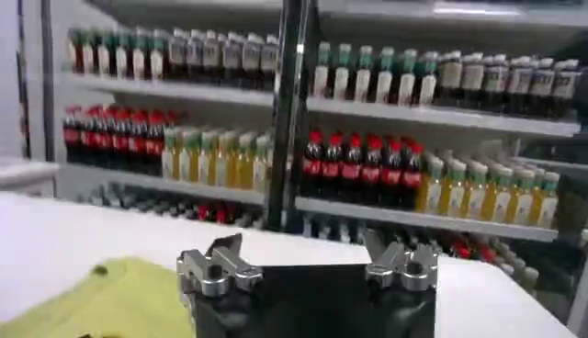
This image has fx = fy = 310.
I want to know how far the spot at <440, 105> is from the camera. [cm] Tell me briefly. The range from the camera to the spot at <440, 105> is 106.4 centimetres.
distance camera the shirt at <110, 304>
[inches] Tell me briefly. The shirt at <110, 304> sits 13.9 inches from the camera.
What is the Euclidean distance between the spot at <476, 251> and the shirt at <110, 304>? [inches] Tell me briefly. The estimated distance from the shirt at <110, 304> to the spot at <476, 251> is 45.7 inches.
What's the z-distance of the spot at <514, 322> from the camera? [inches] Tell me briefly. Seen from the camera, the spot at <514, 322> lies at a depth of 16.2 inches.
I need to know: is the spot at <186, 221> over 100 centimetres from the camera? no
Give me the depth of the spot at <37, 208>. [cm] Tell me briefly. The spot at <37, 208> sits 61.3 centimetres from the camera.
